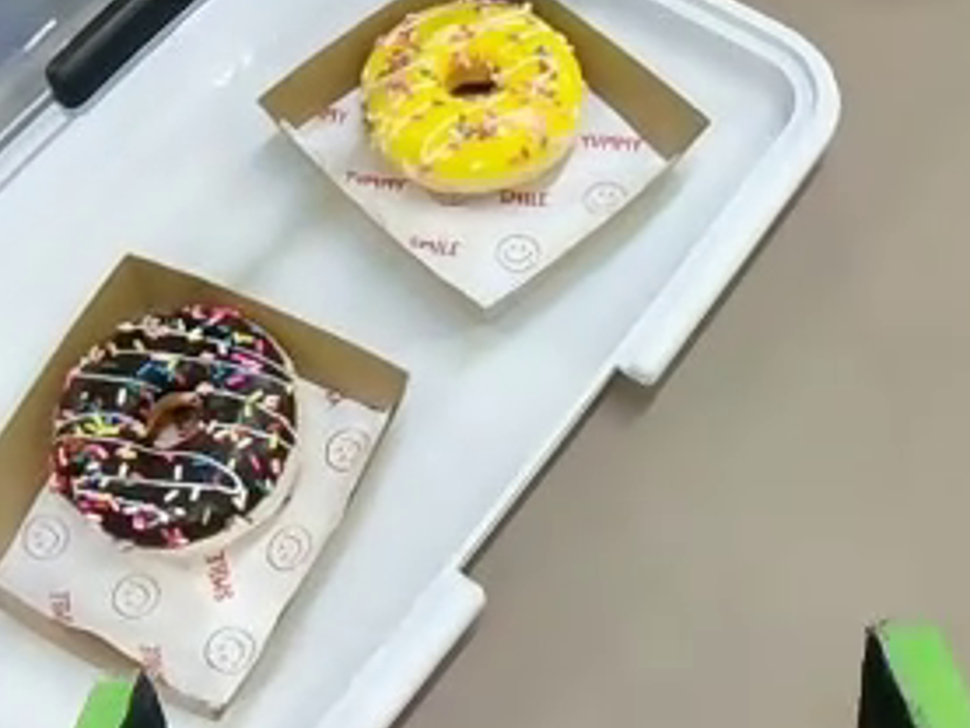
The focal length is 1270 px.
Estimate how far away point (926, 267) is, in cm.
50.9
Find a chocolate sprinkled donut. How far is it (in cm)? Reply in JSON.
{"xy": [176, 418], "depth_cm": 44.4}
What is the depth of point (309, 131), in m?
0.53
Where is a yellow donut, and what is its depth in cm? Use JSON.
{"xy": [474, 85], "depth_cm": 54.1}
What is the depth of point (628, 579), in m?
0.45
